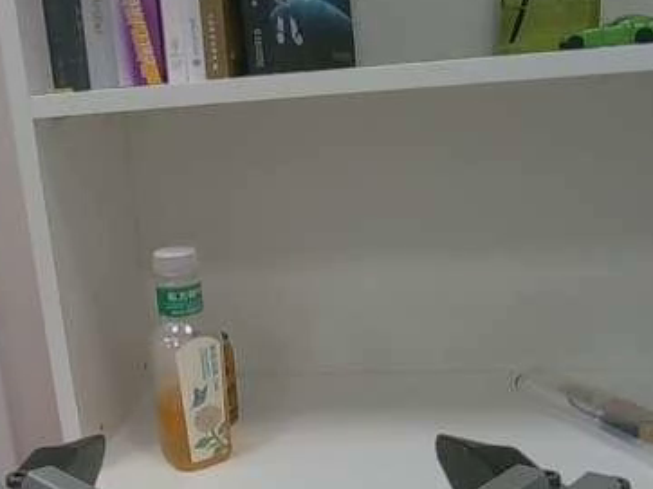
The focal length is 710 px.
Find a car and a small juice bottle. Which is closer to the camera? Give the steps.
Car: pixel (632, 27), depth ≈ 52.1 cm
Small juice bottle: pixel (186, 352), depth ≈ 60.8 cm
Depths: 52.1 < 60.8
Closer to the camera: car
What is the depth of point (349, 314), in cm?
80.6
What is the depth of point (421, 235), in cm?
76.9
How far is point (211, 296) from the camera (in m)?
0.824
